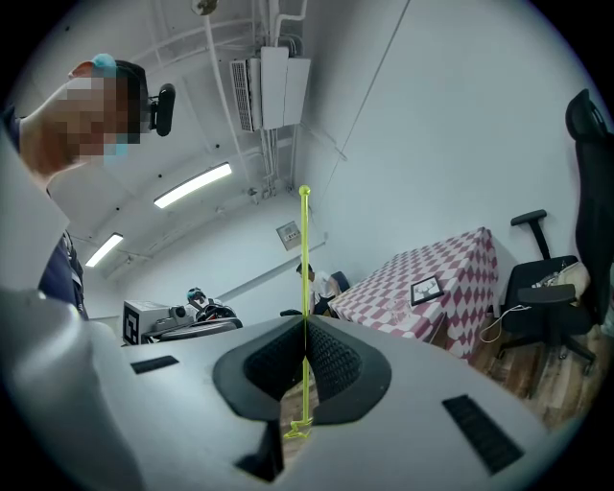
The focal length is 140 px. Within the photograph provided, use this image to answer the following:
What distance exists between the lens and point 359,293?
1.11 meters

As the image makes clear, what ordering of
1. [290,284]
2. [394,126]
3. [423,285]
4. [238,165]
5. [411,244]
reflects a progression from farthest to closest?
[290,284] → [238,165] → [411,244] → [394,126] → [423,285]

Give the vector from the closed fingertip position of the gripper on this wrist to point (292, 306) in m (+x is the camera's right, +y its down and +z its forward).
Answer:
(-0.309, 1.297, 2.876)

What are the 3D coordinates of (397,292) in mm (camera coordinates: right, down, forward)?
(531, 286, 743)

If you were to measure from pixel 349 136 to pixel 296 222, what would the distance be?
221.7cm

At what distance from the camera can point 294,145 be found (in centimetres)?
220.9

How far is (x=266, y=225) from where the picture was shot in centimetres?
319.5

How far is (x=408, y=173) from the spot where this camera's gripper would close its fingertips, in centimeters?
138.5

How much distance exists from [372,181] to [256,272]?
105.45 inches

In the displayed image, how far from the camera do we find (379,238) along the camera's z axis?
1.74 m

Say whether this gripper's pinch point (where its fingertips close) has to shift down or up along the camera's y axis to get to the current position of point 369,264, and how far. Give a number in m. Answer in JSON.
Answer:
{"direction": "down", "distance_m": 0.272}

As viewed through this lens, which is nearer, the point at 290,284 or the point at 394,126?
the point at 394,126

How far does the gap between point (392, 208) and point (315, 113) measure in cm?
158.7

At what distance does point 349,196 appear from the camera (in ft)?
6.17

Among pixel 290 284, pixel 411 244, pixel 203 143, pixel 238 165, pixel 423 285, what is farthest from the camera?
pixel 290 284

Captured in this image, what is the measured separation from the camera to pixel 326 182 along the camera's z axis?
87.22 inches

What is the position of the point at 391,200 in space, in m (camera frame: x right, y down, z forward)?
(0.850, -0.432, 1.296)

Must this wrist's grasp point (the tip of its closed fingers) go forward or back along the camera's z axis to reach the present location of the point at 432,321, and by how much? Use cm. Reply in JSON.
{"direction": "forward", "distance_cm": 30.4}

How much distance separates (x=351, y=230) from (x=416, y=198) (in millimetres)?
1250

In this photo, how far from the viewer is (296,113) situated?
1464 millimetres

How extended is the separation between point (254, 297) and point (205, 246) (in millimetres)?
1592

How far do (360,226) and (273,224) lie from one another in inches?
77.11

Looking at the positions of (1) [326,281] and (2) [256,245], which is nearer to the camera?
(1) [326,281]

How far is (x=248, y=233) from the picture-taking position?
3099 mm

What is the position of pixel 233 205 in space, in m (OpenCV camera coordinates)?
(-1.656, -0.870, 3.025)

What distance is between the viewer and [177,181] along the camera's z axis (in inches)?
73.85

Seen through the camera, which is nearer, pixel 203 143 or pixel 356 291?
pixel 356 291
